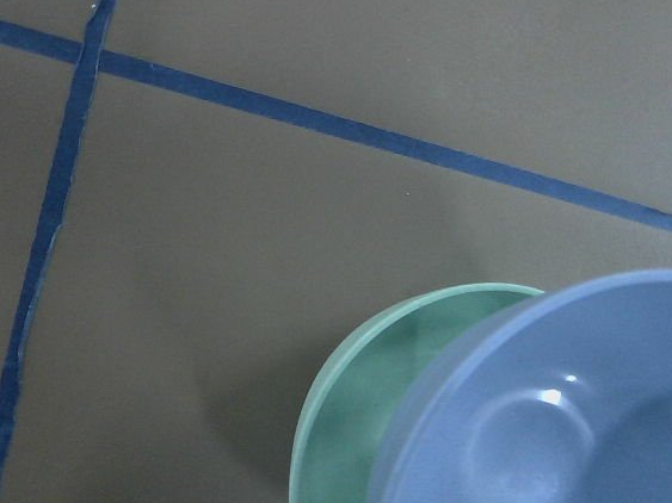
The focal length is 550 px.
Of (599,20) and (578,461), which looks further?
(599,20)

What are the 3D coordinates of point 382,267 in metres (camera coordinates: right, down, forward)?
(0.023, 0.008, 0.269)

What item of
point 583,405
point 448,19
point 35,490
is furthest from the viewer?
point 448,19

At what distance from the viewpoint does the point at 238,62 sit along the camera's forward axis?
0.816 feet

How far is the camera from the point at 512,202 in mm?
285

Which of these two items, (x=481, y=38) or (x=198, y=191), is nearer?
(x=198, y=191)

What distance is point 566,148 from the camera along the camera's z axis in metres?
0.29

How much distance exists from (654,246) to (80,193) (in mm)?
294

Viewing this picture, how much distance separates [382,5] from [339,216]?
0.10m

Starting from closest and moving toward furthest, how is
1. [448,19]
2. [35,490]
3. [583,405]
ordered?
[583,405], [35,490], [448,19]

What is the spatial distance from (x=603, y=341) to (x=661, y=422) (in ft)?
0.13

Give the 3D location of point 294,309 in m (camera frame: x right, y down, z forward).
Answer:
(-0.020, 0.027, 0.260)

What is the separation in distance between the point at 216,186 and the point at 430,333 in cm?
11.8

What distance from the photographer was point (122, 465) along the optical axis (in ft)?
0.80

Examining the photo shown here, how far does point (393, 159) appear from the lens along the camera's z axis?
268mm

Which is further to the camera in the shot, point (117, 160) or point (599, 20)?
point (599, 20)

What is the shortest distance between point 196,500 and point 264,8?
8.93 inches

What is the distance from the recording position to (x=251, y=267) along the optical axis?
0.833 ft

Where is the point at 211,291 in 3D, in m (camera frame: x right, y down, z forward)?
(-0.056, 0.018, 0.250)

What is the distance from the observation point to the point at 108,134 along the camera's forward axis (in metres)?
0.24

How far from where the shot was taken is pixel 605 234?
0.30 metres

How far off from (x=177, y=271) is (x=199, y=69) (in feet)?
0.30

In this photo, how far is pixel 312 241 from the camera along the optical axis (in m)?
0.26
